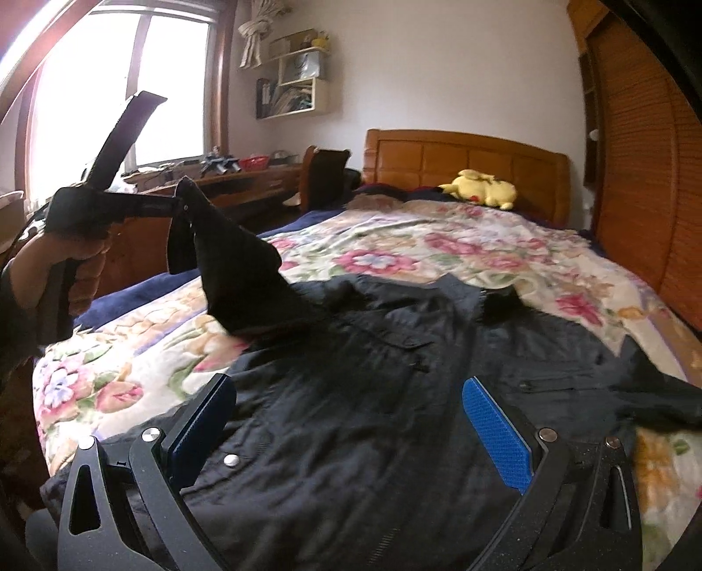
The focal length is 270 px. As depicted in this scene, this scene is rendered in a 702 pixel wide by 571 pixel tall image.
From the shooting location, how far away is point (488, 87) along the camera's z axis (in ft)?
4.01

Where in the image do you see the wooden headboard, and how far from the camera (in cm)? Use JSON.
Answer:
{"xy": [465, 163], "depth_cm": 149.2}

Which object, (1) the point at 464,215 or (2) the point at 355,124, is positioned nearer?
(1) the point at 464,215

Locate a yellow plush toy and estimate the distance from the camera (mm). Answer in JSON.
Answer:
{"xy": [481, 187], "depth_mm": 1374}

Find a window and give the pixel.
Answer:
(119, 88)

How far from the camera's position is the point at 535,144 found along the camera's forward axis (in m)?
1.27

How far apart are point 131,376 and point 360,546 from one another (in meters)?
0.33

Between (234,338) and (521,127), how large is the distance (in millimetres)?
1964

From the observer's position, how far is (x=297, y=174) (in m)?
1.74

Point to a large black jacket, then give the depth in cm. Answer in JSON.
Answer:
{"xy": [395, 395], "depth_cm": 25.8}

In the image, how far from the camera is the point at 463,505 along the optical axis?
5.43 inches

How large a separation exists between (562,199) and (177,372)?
2.03 m

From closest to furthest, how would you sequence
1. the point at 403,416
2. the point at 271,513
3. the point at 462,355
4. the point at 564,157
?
the point at 271,513, the point at 403,416, the point at 462,355, the point at 564,157

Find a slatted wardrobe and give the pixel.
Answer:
(645, 185)

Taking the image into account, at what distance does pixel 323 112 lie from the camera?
1.65m

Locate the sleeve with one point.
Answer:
[237, 281]

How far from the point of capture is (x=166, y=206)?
22.6 cm

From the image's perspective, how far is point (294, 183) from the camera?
173.5cm

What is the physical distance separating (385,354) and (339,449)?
0.14 metres

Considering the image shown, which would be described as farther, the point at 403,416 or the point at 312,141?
the point at 312,141

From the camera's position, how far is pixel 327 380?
0.907 feet

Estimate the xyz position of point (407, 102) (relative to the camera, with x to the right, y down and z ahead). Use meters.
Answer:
(0.411, -1.366, 1.494)

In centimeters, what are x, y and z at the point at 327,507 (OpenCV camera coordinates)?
(-1.3, 13.2, 14.9)
